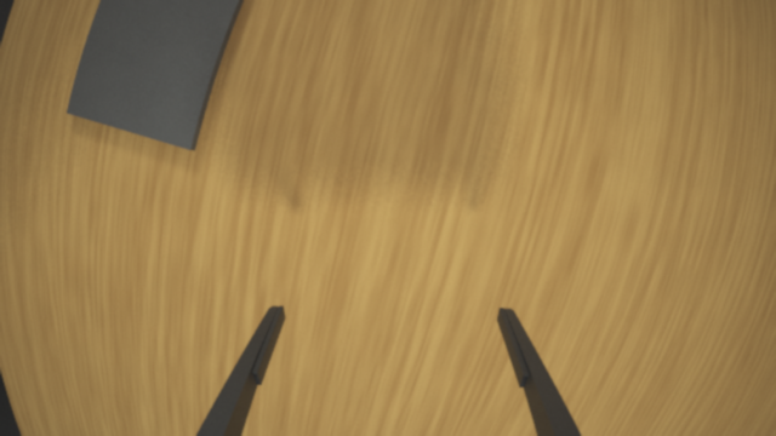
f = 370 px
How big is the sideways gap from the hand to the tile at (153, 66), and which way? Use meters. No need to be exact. Just about 0.10 meters to the left.
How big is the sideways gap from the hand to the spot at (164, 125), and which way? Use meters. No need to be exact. Just about 0.10 meters to the left.
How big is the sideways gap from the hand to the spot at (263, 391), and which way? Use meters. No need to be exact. Just about 0.06 meters to the left.
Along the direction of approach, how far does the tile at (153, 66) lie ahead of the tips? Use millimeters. Something like 62 millimeters.
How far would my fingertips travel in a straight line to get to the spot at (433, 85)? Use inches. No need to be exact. It's 3 inches.
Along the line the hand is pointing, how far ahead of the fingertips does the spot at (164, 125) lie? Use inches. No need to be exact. It's 2 inches.
